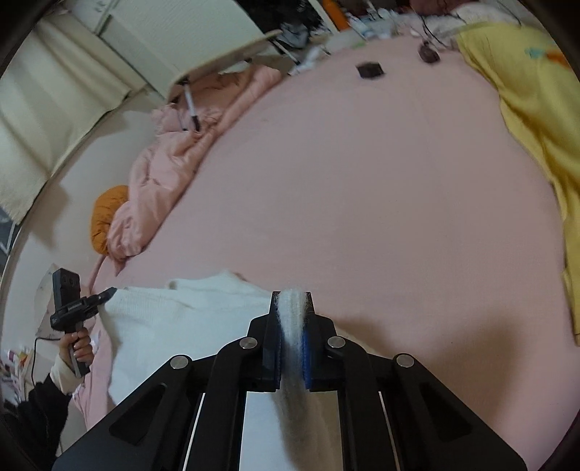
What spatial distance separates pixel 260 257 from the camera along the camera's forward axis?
0.888ft

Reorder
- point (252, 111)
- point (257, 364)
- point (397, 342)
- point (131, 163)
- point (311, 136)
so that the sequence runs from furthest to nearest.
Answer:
point (131, 163)
point (252, 111)
point (311, 136)
point (397, 342)
point (257, 364)

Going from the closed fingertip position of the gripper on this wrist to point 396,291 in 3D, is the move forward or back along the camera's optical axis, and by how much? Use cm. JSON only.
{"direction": "forward", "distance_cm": 3.1}

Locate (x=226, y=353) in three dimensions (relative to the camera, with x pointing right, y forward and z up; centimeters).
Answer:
(-2.2, 7.2, -4.0)

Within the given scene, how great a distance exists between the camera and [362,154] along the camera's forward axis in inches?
10.58

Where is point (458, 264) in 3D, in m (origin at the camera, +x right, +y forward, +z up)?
(0.134, 0.138, -0.017)

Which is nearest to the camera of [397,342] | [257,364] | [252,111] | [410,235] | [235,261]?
[257,364]

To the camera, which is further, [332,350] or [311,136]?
[311,136]

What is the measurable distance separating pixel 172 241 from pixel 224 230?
0.202 m

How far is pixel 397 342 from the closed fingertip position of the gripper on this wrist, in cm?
8.7

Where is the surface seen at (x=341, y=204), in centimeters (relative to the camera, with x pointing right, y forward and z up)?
(5.9, 24.3, 4.2)

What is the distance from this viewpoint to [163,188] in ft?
1.895

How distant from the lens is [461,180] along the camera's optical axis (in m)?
0.168

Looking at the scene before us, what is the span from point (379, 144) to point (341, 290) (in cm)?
20.4

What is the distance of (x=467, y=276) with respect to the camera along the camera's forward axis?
0.129 meters

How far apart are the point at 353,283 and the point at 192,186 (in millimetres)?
583

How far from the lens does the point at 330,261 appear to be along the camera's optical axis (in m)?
0.212

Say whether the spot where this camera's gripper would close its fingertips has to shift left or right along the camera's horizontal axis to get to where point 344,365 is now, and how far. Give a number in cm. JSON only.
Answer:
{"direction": "right", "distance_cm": 1.8}

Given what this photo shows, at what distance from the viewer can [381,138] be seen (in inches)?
10.48

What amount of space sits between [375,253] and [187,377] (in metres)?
0.175

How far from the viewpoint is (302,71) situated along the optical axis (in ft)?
2.619

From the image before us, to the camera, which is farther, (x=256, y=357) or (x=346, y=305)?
(x=346, y=305)

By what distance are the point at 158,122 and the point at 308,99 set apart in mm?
869

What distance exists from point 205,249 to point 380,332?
0.301 meters

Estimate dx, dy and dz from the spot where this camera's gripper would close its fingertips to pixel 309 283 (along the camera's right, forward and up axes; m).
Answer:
(0.019, 0.082, -0.003)

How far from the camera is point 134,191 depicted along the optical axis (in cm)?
56.2

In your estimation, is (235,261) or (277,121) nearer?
(235,261)
